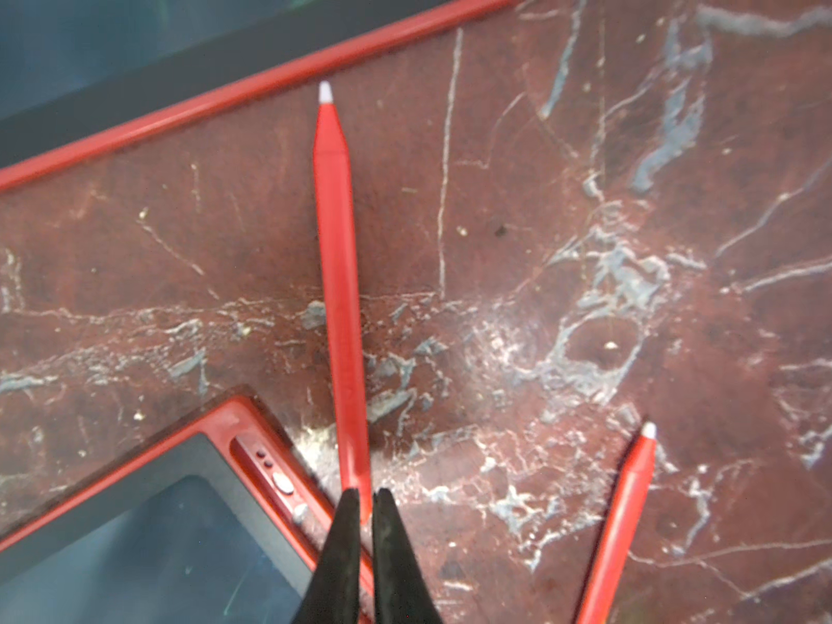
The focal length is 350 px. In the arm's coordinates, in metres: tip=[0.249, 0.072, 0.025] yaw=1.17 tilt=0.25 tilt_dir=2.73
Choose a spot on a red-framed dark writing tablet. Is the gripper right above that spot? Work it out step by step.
Red-framed dark writing tablet: at (176, 518)
Where the gripper would land: (367, 478)
Offset right in the image ≈ -0.061 m
Offset up in the image ≈ -0.016 m
Image right, in the arm's axes = (cos(yaw), sin(yaw)) = (cos(1.17), sin(1.17)) = (0.390, 0.921)
Image up, in the arm's axes = (-sin(yaw), cos(yaw)) = (-0.921, 0.390)
Move = offset right × image right + offset up × image up = -0.061 × (0.390, 0.921) + (-0.016) × (-0.921, 0.390) = (-0.009, -0.062) m
Goal = tip + move = (0.249, 0.072) + (-0.009, -0.062) = (0.240, 0.010) m
Length of the move = √((-0.009)² + (-0.062)²) = 0.063 m
Lined up (within 0.02 m)? 0.063 ≥ 0.02, so no
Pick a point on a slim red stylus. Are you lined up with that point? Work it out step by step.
Slim red stylus: at (338, 270)
Where the gripper would land: (367, 478)
Offset right in the image ≈ -0.008 m
Offset up in the image ≈ 0.059 m
Image right, in the arm's axes = (cos(yaw), sin(yaw)) = (cos(1.17), sin(1.17)) = (0.390, 0.921)
Image up, in the arm's axes = (-sin(yaw), cos(yaw)) = (-0.921, 0.390)
Move = offset right × image right + offset up × image up = -0.008 × (0.390, 0.921) + 0.059 × (-0.921, 0.390) = (-0.057, 0.016) m
Goal = tip + move = (0.249, 0.072) + (-0.057, 0.016) = (0.192, 0.088) m
Length of the move = √((-0.057)² + 0.016²) = 0.059 m
Lined up (within 0.02 m)? 0.059 ≥ 0.02, so no
